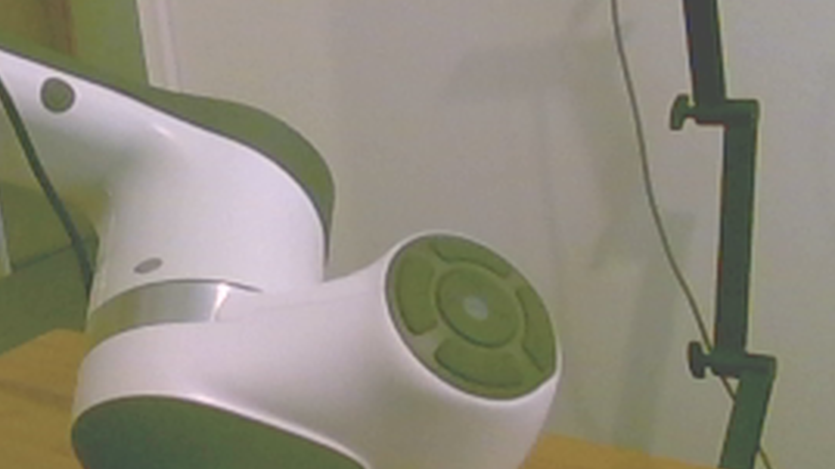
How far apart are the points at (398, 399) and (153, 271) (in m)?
0.105
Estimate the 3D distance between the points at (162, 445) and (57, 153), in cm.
13.1
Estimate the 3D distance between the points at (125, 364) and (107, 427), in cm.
2.3
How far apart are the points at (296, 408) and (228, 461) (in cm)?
3.0
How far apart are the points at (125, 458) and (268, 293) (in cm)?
7.8
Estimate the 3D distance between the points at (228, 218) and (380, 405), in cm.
9.7
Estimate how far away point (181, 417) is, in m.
0.423
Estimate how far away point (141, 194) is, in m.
0.492
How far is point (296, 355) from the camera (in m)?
0.426
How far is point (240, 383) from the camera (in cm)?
42.7
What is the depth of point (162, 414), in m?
0.425
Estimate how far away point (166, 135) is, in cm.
49.5
